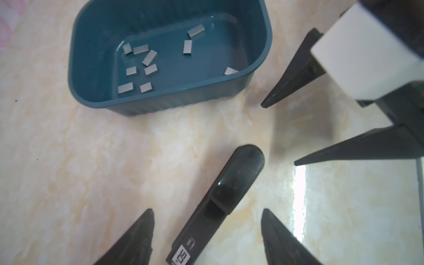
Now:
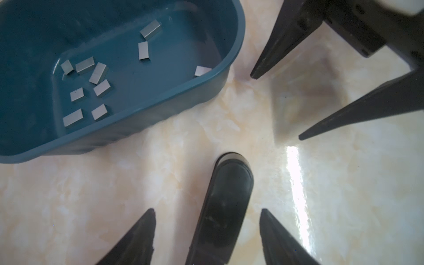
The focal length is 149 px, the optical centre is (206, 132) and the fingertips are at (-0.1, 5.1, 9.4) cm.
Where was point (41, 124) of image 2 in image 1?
[101, 88]
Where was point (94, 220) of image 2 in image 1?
[127, 167]
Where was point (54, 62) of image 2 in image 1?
[119, 43]
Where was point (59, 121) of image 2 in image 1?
[114, 88]
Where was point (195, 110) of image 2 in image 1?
[219, 102]
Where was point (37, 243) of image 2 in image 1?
[84, 172]
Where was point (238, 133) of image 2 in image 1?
[250, 126]
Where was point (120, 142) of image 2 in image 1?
[157, 114]
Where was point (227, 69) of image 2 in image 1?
[252, 74]
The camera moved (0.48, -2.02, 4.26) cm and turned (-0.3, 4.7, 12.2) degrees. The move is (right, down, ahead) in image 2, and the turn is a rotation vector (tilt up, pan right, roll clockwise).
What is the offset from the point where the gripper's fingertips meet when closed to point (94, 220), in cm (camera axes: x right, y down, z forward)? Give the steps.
In image 1: (127, 167)
Lens distortion: small
With the camera's turn undone = (127, 167) rotated by (0.3, -4.7, -12.2) degrees = (121, 186)
Shift in y = 186 - 220 = -34 px
Pixels from centre = 186 - 132 = 54 px
Depth = (focal length * move down - pixels from centre * move ahead) / shift = (149 * (-2.02) - 54 * 4.26) / (-34) = (-300.98 - 230.04) / (-34) = -531.02 / (-34) = 15.6 cm
Right of the camera ≈ -11.8 cm
Down from the camera ≈ 8.7 cm
From the fingertips = (right, down, depth) - fingertips = (-11.8, 8.7, 15.6) - (-0.1, 5.1, 9.4) = (-11.7, 3.6, 6.2) cm
Between the fingers? no
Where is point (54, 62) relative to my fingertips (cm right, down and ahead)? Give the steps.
In image 1: (119, 43)
Lens distortion: small
With the camera's turn undone = (119, 43) rotated by (0.3, -4.7, -12.2) degrees = (83, 60)
Shift in x = 83 - 54 = 29 px
Pixels from centre = 83 - 206 = -123 px
Depth = (focal length * move right - pixels from centre * move ahead) / shift = (149 * 0.48 - (-123) * 4.26) / 29 = (71.52 - (-523.98)) / 29 = 595.5 / 29 = 20.5 cm
Right of the camera ≈ -21.0 cm
Down from the camera ≈ -9.1 cm
From the fingertips = (right, down, depth) - fingertips = (-21.0, -9.1, 20.5) - (-0.1, 5.1, 9.4) = (-20.9, -14.2, 11.1) cm
Between the fingers? no
